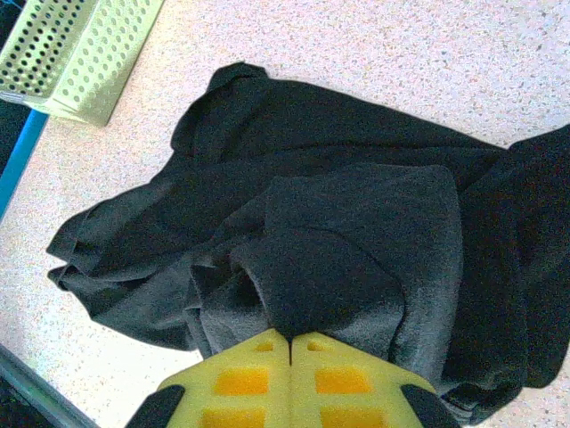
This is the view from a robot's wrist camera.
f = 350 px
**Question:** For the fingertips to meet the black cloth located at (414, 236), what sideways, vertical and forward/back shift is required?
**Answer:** right: 1.9in, up: 0.3in, forward: 1.9in

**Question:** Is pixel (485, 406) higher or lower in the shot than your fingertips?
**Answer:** lower

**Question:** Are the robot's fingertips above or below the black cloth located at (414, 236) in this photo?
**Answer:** below

